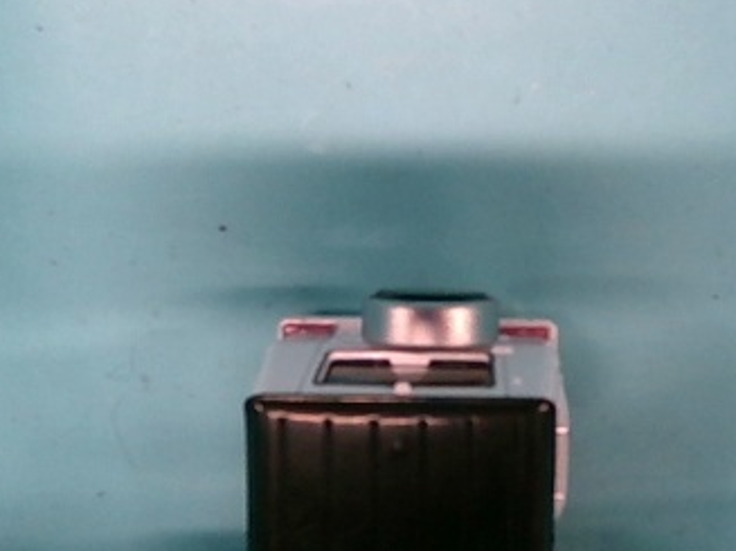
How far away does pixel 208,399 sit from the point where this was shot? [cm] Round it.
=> Estimated at 18 cm.
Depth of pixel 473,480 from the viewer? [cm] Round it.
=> 12 cm or so.
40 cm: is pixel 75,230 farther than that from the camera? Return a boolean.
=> false
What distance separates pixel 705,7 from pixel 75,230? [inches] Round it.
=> My estimate is 5 in.
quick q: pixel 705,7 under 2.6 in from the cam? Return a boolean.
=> false
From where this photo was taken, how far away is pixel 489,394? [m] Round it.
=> 0.12 m from the camera.
